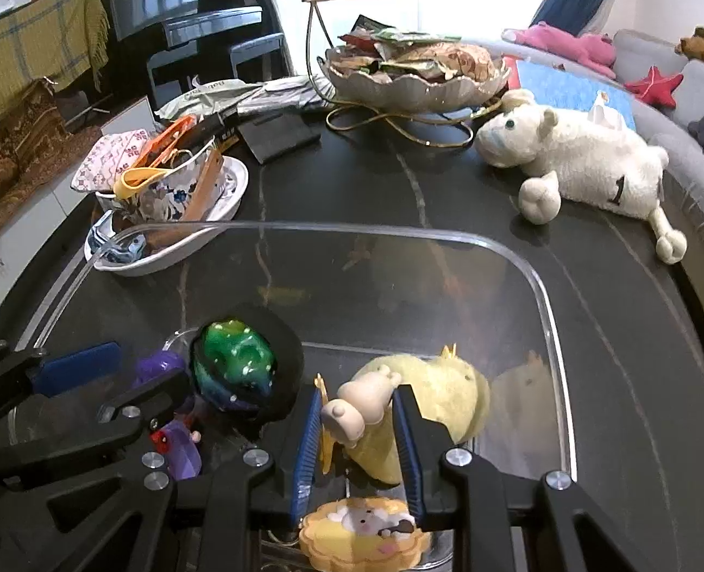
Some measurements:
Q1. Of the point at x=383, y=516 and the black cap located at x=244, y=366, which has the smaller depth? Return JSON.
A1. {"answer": "point at x=383, y=516"}

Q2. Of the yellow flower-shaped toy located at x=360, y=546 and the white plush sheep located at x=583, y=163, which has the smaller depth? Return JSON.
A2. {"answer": "yellow flower-shaped toy"}

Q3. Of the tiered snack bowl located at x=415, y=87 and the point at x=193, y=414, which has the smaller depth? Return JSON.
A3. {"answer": "point at x=193, y=414"}

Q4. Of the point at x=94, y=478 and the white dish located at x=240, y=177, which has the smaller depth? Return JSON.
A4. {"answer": "point at x=94, y=478"}

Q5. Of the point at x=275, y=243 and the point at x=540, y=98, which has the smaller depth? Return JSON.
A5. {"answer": "point at x=275, y=243"}

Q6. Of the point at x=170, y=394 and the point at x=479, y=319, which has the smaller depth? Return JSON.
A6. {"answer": "point at x=170, y=394"}

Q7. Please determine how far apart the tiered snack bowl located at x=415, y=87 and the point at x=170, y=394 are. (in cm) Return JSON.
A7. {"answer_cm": 38.5}

